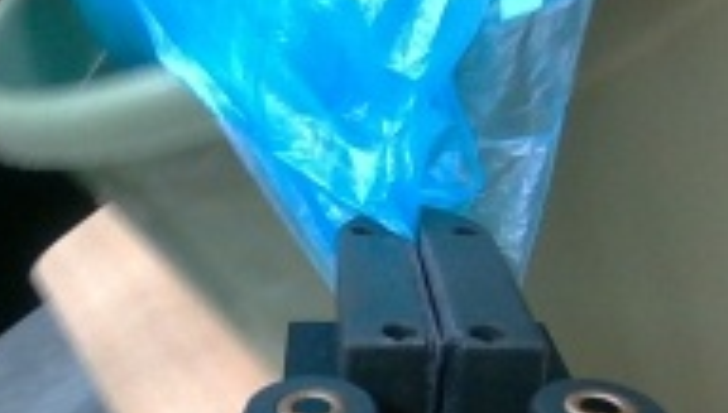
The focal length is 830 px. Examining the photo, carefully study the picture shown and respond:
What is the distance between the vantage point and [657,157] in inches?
6.27

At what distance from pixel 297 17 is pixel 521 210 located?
48 mm

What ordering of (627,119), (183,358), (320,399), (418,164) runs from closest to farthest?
1. (320,399)
2. (418,164)
3. (627,119)
4. (183,358)

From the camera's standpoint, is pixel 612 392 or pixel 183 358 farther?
pixel 183 358

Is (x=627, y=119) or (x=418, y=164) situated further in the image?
(x=627, y=119)

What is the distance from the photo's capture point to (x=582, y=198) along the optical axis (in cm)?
16.0

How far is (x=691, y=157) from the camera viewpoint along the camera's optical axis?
0.16 m

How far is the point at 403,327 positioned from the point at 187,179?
77 mm

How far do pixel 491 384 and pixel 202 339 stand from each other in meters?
0.36

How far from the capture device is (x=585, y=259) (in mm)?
168

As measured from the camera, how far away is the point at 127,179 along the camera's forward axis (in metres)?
0.15

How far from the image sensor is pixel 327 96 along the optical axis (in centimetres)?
12.4

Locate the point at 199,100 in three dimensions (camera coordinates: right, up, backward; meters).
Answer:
(-0.027, 0.017, -0.134)

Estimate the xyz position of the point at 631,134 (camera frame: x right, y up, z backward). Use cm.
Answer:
(4.9, 1.3, -15.5)

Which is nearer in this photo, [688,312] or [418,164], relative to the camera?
[418,164]

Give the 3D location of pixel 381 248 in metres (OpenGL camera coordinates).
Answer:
(0.002, -0.005, -0.102)

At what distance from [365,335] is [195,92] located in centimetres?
6.7

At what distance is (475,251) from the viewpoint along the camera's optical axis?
99mm

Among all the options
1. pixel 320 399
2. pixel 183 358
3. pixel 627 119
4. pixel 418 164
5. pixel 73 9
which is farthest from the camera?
pixel 183 358

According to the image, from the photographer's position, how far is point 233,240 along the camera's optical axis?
15.9 centimetres

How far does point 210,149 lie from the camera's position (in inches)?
5.53

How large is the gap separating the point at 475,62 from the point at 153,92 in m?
0.05
